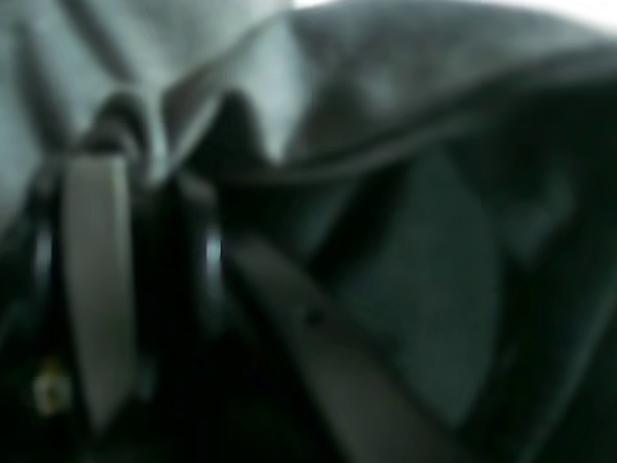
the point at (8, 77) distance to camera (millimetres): 154
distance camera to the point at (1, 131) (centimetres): 15.2
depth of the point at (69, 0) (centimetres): 16.0
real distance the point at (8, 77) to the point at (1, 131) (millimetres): 12
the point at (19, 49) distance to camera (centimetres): 15.5
